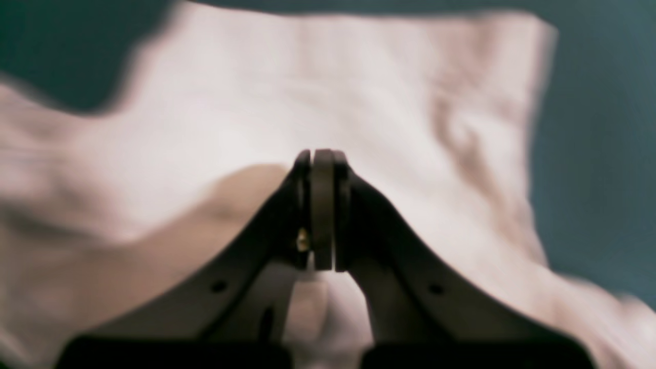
What's nearer the camera in this picture, the spot at column 136, row 299 or the spot at column 491, row 311? spot at column 491, row 311
Check whether the distance from the camera to the spot at column 466, row 187 is below 20 cm. Yes or no? yes
Give me the depth of the spot at column 456, row 87. Report lengths in cm. Just the number. 13.4
Say how far the spot at column 136, row 299 is from the spot at column 616, row 133. Report lengths in cm. Just the number. 25.6
